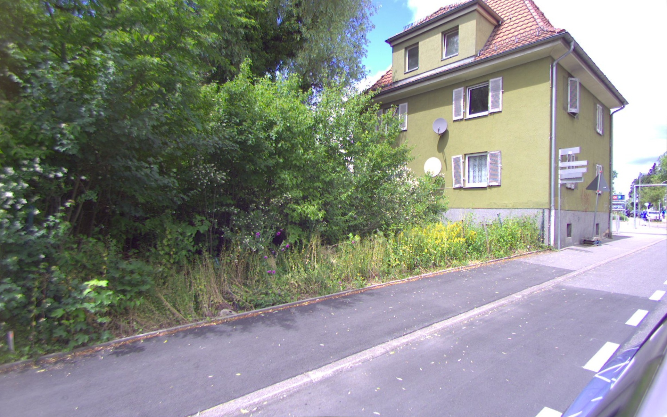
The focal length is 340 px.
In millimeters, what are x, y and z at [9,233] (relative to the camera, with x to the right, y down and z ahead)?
(-2896, 256, 3126)

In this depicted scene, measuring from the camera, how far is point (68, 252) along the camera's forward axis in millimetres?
3600

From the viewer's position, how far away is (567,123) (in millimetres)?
12891

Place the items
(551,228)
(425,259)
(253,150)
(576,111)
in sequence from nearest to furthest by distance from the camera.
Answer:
(253,150) < (425,259) < (551,228) < (576,111)

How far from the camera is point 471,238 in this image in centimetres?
927

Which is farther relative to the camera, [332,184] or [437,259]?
[437,259]

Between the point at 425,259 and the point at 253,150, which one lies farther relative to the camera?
the point at 425,259

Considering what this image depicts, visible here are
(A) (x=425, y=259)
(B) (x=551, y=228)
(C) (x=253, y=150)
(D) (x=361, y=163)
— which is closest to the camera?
(C) (x=253, y=150)

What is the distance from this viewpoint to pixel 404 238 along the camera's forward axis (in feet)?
24.8

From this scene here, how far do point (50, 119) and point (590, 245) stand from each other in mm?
16575

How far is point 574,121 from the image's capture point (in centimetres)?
1348

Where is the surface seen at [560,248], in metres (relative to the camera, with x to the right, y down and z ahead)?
(8.00, 1.45, 11.91)

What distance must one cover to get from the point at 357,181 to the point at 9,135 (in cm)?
659

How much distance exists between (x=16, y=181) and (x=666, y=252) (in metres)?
17.1

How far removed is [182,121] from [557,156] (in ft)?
40.1

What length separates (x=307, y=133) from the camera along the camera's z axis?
24.3 ft

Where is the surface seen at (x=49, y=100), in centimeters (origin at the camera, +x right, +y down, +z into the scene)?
(-291, -104, 359)

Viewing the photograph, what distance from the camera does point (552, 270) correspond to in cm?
804

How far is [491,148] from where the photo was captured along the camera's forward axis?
13455 mm

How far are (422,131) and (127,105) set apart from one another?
1353 cm

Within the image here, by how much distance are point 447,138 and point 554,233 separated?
5466 millimetres

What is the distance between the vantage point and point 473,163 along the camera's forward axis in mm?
14280

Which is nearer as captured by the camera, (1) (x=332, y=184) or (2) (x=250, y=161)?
(2) (x=250, y=161)
